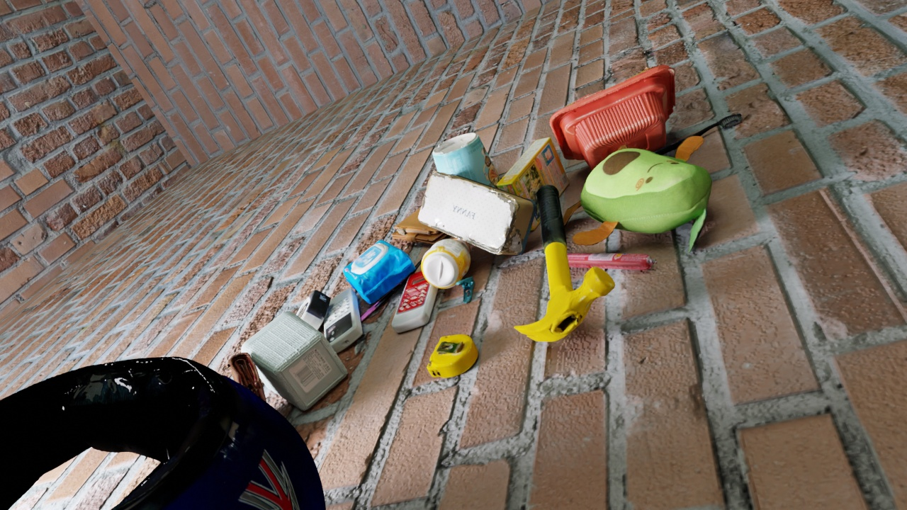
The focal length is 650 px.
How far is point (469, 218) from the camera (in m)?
0.916
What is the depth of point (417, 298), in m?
0.929
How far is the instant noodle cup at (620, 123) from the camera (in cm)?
97.3
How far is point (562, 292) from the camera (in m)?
0.772
